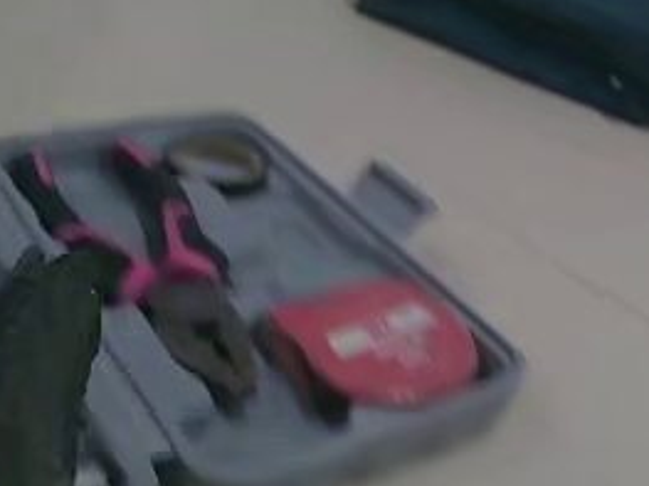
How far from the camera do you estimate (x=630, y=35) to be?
0.585 m

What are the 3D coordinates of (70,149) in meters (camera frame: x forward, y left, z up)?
(0.400, 0.103, 0.038)

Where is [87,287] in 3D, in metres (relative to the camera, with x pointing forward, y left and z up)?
(0.103, 0.025, -0.004)

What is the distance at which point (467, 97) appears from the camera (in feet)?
1.904

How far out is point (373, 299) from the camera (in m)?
0.334

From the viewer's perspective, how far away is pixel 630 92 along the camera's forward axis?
0.594 meters

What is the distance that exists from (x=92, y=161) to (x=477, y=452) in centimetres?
19.8

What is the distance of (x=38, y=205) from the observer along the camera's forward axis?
1.176ft

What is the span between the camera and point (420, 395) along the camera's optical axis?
30.7 cm

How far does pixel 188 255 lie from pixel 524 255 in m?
0.159

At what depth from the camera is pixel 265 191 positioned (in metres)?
0.415

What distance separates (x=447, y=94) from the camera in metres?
0.578

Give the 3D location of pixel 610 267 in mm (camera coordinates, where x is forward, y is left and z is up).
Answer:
(431, -127, -11)

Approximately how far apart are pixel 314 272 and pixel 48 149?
12.1 centimetres

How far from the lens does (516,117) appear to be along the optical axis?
56.8cm
